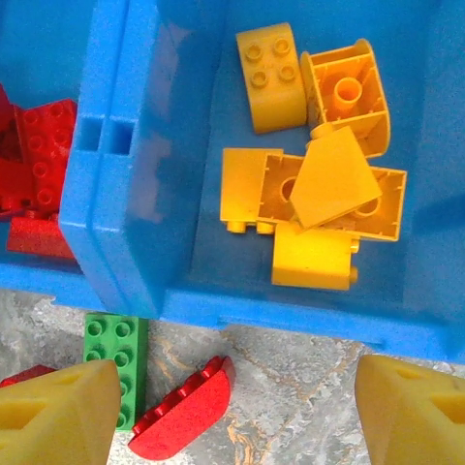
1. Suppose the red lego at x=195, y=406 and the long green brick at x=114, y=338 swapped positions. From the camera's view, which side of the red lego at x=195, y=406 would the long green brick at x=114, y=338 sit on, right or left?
right
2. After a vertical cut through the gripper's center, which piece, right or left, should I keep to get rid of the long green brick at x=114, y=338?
right
